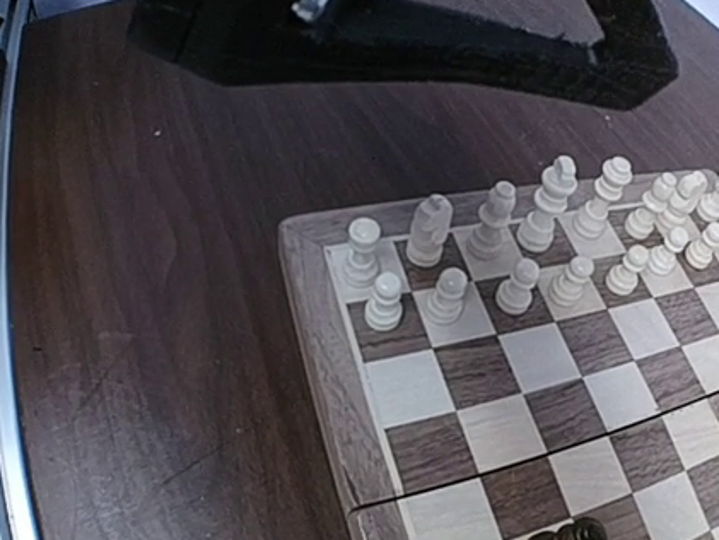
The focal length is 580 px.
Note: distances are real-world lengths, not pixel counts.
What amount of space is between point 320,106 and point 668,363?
262 mm

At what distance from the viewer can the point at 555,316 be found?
259mm

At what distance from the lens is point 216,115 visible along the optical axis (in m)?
0.360

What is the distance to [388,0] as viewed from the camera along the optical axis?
8.8cm

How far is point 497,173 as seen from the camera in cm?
34.8

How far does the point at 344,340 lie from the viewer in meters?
0.244

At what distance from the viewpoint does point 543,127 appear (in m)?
0.379

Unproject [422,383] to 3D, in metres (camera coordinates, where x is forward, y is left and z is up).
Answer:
(0.234, -0.026, -0.047)

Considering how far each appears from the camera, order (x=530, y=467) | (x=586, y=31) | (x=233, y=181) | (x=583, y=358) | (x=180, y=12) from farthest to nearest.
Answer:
(x=586, y=31), (x=233, y=181), (x=583, y=358), (x=530, y=467), (x=180, y=12)

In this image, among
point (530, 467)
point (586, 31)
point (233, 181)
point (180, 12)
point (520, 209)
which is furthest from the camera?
point (586, 31)

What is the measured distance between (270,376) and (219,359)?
0.084ft

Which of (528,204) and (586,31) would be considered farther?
(586,31)

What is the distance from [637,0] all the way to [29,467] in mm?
272

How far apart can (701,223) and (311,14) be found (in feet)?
1.025

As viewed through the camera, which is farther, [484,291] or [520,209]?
[520,209]

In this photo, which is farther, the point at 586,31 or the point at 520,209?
the point at 586,31

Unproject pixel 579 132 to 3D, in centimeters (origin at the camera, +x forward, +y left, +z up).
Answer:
(38.2, -15.4, 9.9)

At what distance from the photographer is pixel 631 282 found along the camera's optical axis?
263mm

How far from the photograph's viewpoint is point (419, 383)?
0.234 m

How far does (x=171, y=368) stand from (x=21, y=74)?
0.959 ft

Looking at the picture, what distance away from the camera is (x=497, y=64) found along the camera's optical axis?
0.089 m

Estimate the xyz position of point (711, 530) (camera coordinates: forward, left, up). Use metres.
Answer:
(0.198, -0.149, -0.112)

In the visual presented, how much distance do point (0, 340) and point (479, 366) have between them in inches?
9.22
